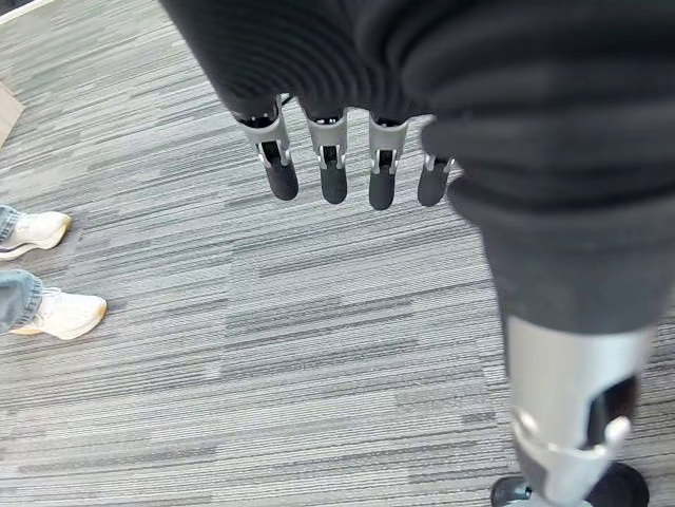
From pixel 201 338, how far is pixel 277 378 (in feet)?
0.59

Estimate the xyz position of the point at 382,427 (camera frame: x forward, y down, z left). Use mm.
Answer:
(493, 230, -56)

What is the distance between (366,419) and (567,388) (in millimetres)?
477

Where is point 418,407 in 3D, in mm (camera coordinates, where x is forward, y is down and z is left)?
(493, 201, -110)

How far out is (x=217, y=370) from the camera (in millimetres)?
589

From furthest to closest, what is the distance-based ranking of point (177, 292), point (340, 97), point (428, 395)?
point (177, 292) → point (428, 395) → point (340, 97)

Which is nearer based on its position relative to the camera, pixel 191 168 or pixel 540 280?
pixel 540 280

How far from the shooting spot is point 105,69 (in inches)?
45.06

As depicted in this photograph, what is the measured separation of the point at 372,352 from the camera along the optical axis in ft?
1.78

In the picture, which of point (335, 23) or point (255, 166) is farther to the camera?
point (255, 166)

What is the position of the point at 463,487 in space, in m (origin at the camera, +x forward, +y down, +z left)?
(0.443, 0.287, -0.159)

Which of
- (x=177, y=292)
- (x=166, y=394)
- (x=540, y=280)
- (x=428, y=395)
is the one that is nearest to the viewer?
(x=540, y=280)

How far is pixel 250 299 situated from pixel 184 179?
412mm

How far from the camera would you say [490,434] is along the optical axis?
46.1cm

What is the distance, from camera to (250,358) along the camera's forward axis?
58.4 centimetres

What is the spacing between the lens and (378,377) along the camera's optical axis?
1.715 ft

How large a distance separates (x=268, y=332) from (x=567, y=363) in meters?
0.57

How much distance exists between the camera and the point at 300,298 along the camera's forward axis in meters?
0.61

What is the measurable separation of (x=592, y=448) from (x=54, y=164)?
1.33 meters

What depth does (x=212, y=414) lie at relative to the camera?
1.829ft

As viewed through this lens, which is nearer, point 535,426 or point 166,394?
point 535,426

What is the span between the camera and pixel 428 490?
1.476 ft

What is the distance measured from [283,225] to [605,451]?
0.67 m
